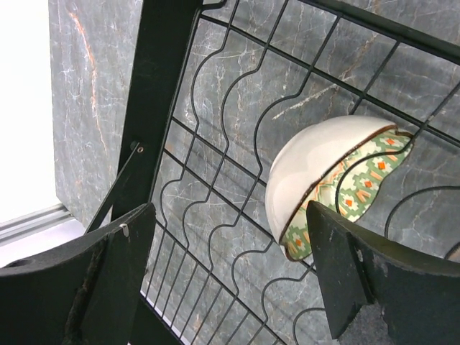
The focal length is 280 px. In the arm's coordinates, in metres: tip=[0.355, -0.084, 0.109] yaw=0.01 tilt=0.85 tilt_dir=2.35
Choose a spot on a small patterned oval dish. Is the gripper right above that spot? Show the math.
Small patterned oval dish: at (307, 170)
Going straight down, the gripper lands at: (306, 168)
Gap right in the picture ≈ 0.036 m
Gap up in the picture ≈ 0.025 m
Picture right, in the arm's axes = (cos(yaw), sin(yaw)) = (cos(0.01), sin(0.01)) = (1.000, 0.010)
Picture up, in the arm's axes = (-sin(yaw), cos(yaw)) = (-0.010, 1.000)
Move = gap right × picture right + gap up × picture up = 0.036 × (1.000, 0.010) + 0.025 × (-0.010, 1.000) = (0.036, 0.025) m
New position = tip + move = (0.355, -0.084) + (0.036, 0.025) = (0.391, -0.059) m
Distance to move = √(0.036² + 0.025²) = 0.044 m
Lined up (within 0.02 m)? 0.044 ≥ 0.02, so no
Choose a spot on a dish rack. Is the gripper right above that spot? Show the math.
Dish rack: at (231, 79)
Going straight down, the gripper lands at: (306, 168)
Gap right in the picture ≈ -0.071 m
Gap up in the picture ≈ 0.067 m
Picture right, in the arm's axes = (cos(yaw), sin(yaw)) = (cos(0.01), sin(0.01)) = (1.000, 0.010)
Picture up, in the arm's axes = (-sin(yaw), cos(yaw)) = (-0.010, 1.000)
Move = gap right × picture right + gap up × picture up = -0.071 × (1.000, 0.010) + 0.067 × (-0.010, 1.000) = (-0.072, 0.066) m
New position = tip + move = (0.355, -0.084) + (-0.072, 0.066) = (0.283, -0.018) m
Distance to move = √((-0.072)² + 0.066²) = 0.098 m
Lined up (within 0.02 m)? 0.098 ≥ 0.02, so no
